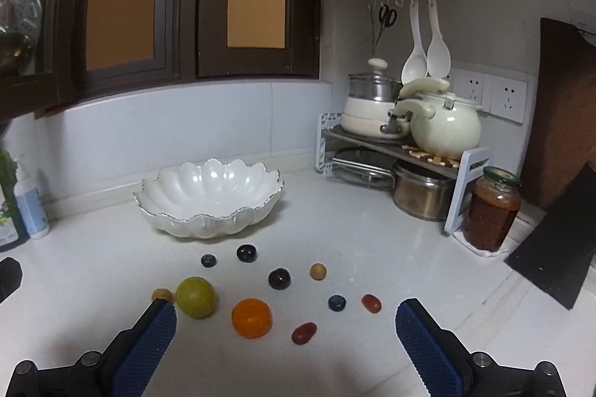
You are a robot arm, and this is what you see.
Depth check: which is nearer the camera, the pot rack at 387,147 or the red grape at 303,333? the red grape
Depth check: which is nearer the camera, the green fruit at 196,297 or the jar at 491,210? the green fruit
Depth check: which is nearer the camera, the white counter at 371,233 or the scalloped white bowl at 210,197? the white counter
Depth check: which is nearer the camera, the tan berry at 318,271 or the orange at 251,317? the orange
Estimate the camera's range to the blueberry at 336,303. roughly 32.2 centimetres
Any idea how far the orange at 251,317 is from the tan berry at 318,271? roughly 12.6 centimetres
